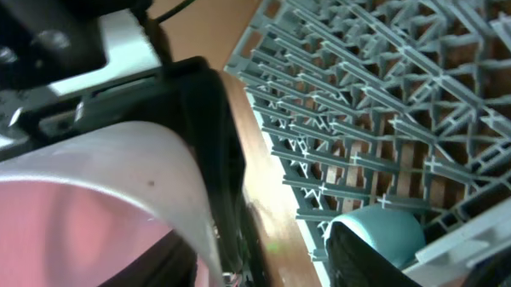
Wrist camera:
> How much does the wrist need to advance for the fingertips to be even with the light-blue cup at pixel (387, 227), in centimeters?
12.8 centimeters
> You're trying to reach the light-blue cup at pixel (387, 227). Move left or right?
Right
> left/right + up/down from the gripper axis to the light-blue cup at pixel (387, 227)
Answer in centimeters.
Right: 11.9 centimeters / down: 11.8 centimeters
